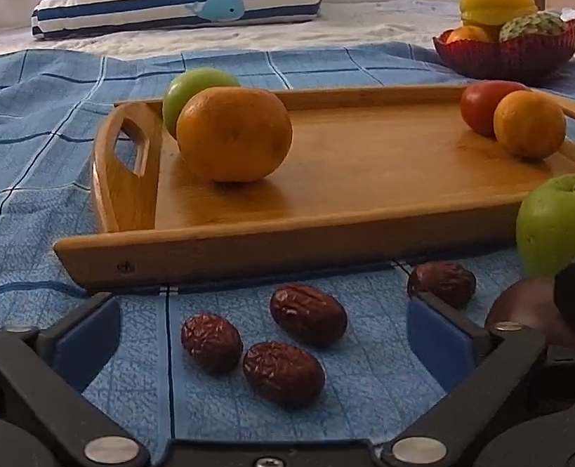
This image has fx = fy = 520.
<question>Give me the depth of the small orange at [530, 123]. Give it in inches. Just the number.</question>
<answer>12.6</answer>
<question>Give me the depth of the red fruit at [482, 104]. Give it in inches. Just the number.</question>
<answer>14.8</answer>
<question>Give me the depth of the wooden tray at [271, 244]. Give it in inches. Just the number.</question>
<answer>9.1</answer>
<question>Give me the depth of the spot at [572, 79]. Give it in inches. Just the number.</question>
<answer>24.2</answer>
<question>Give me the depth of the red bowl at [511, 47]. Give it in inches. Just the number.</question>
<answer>22.9</answer>
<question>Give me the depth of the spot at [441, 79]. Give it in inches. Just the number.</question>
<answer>24.0</answer>
